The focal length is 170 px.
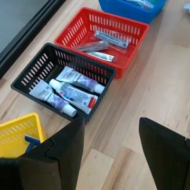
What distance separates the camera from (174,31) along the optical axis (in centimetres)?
37.7

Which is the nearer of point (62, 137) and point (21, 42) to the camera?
point (62, 137)

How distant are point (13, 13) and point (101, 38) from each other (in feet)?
6.16

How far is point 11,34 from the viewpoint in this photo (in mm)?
1704

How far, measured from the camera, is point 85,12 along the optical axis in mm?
367

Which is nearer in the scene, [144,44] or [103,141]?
[103,141]

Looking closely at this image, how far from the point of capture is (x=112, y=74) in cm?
28.3

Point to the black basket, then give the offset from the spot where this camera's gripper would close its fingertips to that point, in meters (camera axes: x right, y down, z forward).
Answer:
(40,71), offset (-0.118, -0.066, 0.230)

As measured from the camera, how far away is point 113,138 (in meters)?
0.29

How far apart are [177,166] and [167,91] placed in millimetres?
273

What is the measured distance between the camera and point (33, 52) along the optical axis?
1.313ft

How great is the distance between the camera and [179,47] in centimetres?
35.6

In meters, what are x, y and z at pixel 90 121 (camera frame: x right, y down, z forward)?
(-0.008, 0.047, 0.308)

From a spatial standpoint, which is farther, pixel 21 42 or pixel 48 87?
pixel 21 42

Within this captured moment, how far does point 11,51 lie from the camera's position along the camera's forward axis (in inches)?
15.29

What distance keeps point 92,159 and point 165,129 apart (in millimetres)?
216

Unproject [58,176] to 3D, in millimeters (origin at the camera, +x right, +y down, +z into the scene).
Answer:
(-13, 29, 60)

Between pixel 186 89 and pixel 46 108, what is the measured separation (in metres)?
0.27
